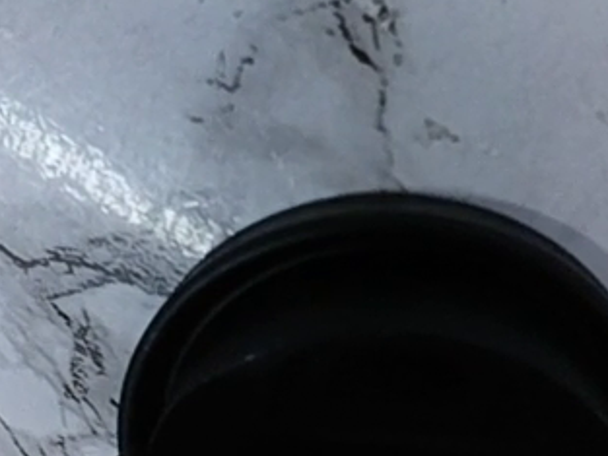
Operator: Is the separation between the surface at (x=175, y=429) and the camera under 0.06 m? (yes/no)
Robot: No
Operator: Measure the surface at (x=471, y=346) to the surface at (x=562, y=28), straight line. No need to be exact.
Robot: About 5 cm
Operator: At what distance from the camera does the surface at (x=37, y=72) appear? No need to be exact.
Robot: About 10 cm
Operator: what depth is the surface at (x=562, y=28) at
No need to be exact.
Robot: About 9 cm
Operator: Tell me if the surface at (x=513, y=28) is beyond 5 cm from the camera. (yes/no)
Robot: Yes
